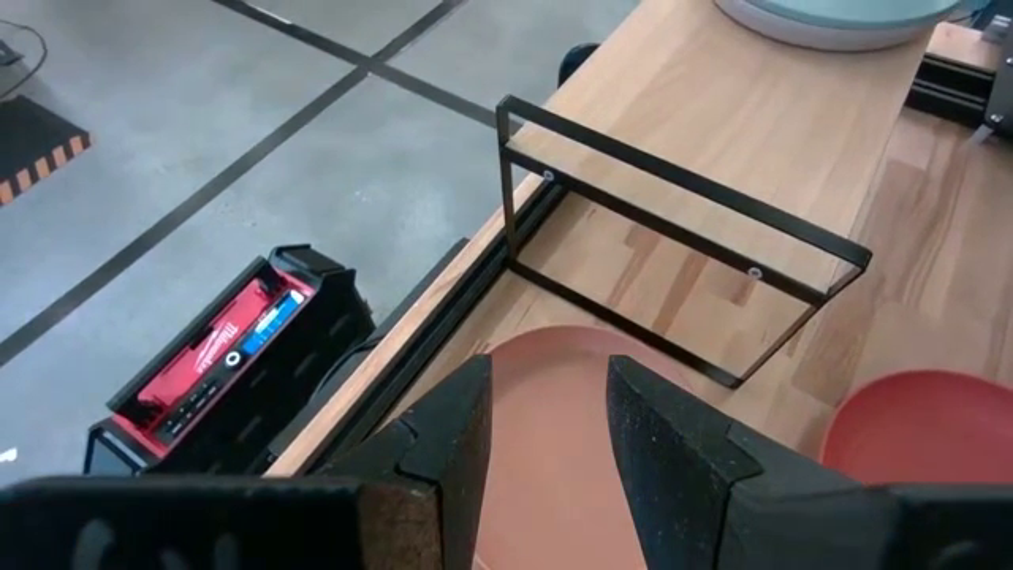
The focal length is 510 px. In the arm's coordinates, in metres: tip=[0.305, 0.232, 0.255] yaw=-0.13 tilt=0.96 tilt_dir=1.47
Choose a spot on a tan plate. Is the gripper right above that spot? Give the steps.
Tan plate: at (557, 523)
Spot straight below the gripper: (549, 557)
Gap right in the image ≈ 0.006 m
Gap up in the image ≈ 0.020 m
Image right, in the arm's axes = (cos(yaw), sin(yaw)) = (cos(-0.13), sin(-0.13)) = (0.992, -0.130)
Image up, in the arm's axes = (-sin(yaw), cos(yaw)) = (0.130, 0.992)
Move = gap right · image right + gap up · image up = 0.006 · (0.992, -0.130) + 0.020 · (0.130, 0.992) = (0.009, 0.019) m
Goal = tip + move = (0.305, 0.232) + (0.009, 0.019) = (0.314, 0.251) m
Distance to move = √(0.009² + 0.019²) = 0.021 m
Lined up (within 0.02 m)? 0.021 ≥ 0.02, so no
